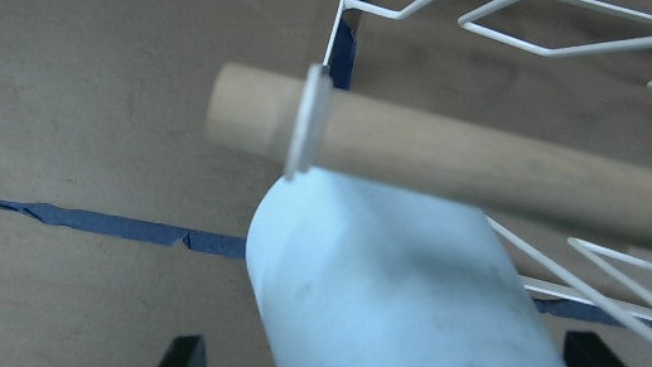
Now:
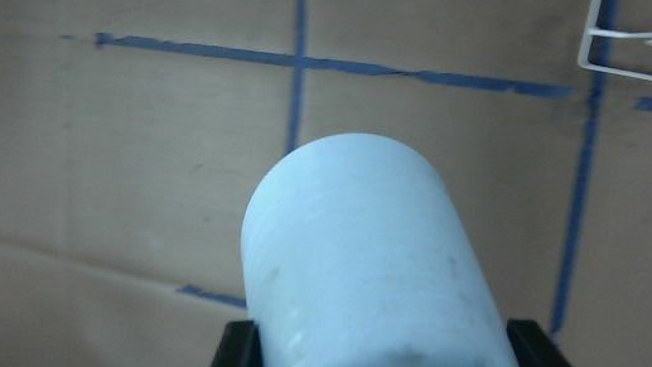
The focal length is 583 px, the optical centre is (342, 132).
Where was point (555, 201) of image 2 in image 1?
out of view
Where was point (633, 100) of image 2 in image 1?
hidden
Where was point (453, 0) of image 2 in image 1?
[85, 90]
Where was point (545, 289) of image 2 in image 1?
out of view
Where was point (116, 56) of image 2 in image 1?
out of view
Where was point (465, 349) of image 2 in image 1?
moved
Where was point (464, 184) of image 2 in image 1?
out of view
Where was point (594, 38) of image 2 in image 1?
hidden
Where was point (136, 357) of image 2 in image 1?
out of view
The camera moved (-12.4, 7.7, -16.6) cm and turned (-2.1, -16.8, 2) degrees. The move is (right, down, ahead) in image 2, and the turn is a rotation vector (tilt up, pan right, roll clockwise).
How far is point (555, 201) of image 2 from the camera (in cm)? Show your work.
Match in image 1: out of view, so can't triangulate
Depth ≈ 45.9 cm
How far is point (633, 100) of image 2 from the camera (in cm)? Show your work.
Match in image 1: hidden, so can't triangulate
Depth ≈ 43.1 cm
